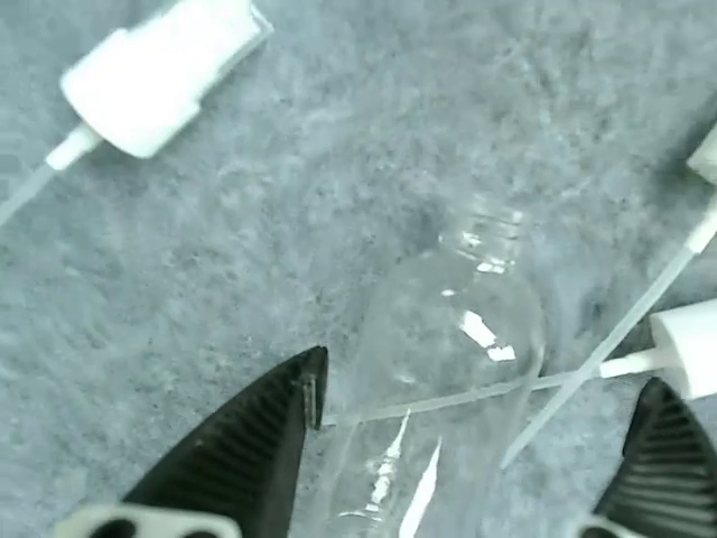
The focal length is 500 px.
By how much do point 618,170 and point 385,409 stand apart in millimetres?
90

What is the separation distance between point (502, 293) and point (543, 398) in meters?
0.036

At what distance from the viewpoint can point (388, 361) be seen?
0.144 meters

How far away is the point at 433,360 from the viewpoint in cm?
14.4

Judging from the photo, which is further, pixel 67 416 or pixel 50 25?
pixel 67 416

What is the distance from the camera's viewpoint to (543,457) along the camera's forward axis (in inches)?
6.11

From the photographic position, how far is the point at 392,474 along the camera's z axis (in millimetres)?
156

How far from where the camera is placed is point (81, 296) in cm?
13.7

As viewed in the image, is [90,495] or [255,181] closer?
[255,181]

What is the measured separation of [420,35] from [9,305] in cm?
12.9

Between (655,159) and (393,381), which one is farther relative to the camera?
(393,381)

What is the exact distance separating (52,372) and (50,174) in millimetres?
58

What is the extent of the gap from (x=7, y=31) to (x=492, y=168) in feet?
0.388

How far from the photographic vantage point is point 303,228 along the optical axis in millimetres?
131

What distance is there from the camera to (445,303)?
138 millimetres

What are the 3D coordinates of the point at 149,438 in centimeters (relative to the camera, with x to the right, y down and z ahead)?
(-6.7, 5.1, 15.3)

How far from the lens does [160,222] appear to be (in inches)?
5.12

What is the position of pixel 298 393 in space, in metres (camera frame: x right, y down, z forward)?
(-0.016, 0.027, 0.109)

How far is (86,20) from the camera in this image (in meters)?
0.114

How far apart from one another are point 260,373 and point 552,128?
4.00 inches

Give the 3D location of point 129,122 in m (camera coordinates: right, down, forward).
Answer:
(-0.050, -0.030, 0.104)
